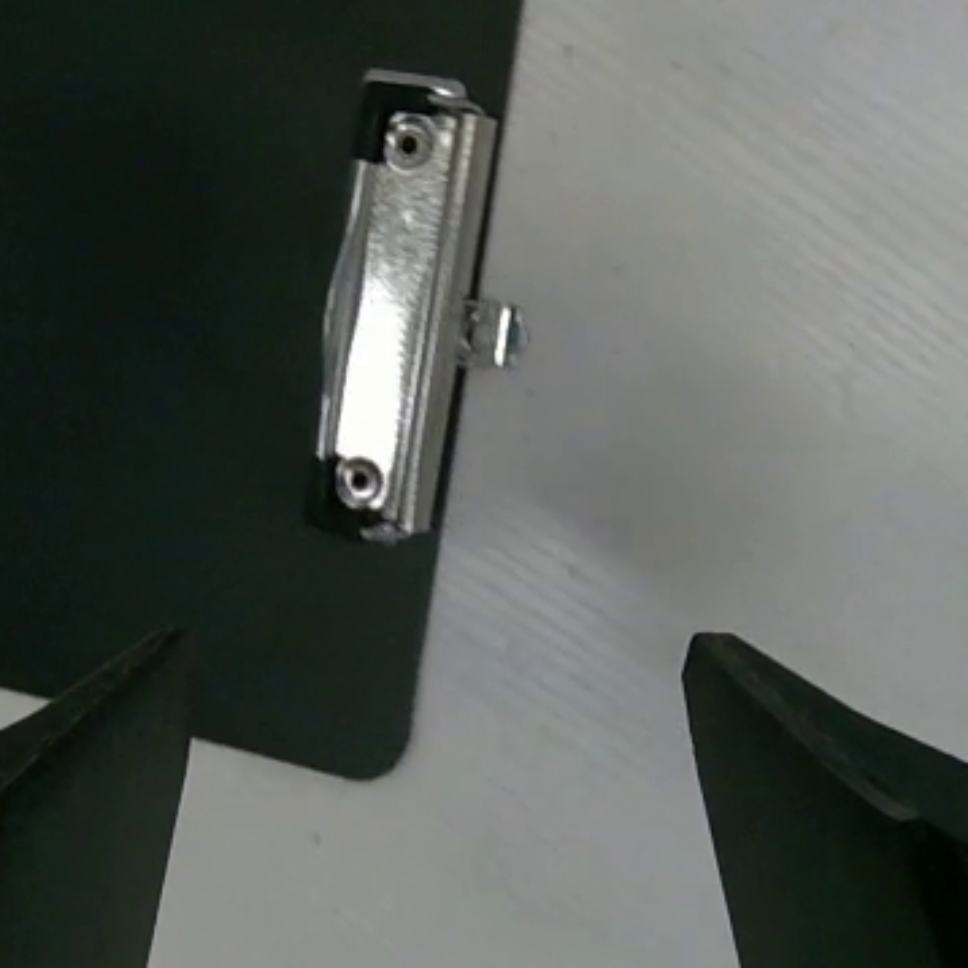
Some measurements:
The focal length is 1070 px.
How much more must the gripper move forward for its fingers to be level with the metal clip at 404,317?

3.8 in

